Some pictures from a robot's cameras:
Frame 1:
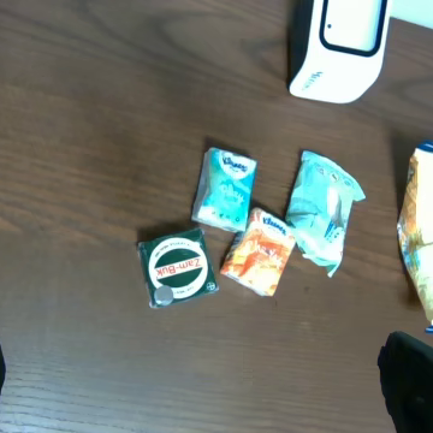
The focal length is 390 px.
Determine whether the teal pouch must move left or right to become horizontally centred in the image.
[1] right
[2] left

2

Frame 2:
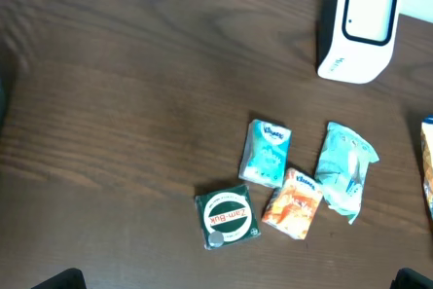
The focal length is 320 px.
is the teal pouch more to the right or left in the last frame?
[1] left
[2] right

2

